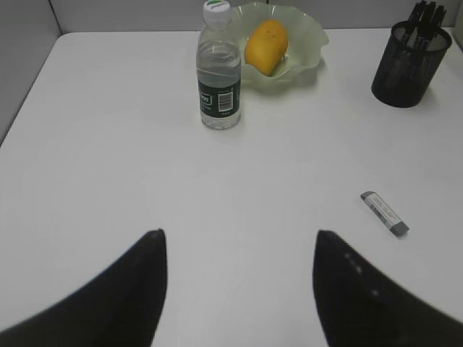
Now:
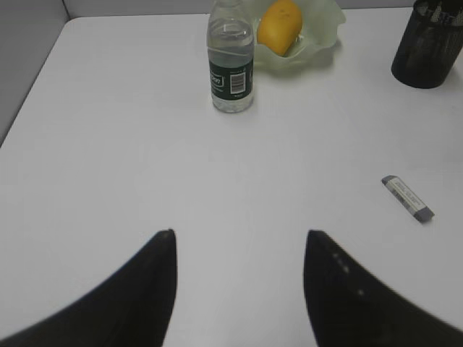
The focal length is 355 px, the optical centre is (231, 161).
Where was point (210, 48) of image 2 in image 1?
[199, 69]
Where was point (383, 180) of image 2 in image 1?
[362, 195]
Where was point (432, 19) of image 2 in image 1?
[409, 43]
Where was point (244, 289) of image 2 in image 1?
[230, 301]
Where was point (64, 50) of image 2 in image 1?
[57, 65]
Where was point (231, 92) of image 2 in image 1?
[219, 110]
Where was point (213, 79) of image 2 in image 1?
[202, 98]
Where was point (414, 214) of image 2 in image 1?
[391, 228]
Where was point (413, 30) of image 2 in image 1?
[391, 52]
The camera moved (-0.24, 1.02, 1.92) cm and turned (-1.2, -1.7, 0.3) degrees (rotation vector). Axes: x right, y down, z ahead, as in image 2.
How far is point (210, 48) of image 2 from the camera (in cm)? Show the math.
In image 1: (199, 69)
Lens distortion: small
Corrected for the turn = (199, 69) rotated by (1.2, 1.7, -0.3) degrees = (209, 61)
Disparity in y = 61 - 48 = 13 px
Pixels from centre = 61 - 161 = -100 px
Depth = (focal length × move down - pixels from centre × move ahead) / disparity = (355 × 1.02 - (-100) × 1.92) / 13 = (362.1 - (-192)) / 13 = 554.1 / 13 = 42.6 cm
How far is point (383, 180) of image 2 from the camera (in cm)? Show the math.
In image 1: (362, 195)
Lens distortion: small
Corrected for the turn = (362, 195) rotated by (1.2, 1.7, -0.3) degrees = (374, 187)
Disparity in x = 374 - 383 = -9 px, too small to triangulate
Depth by eye ≈ 41.6 cm
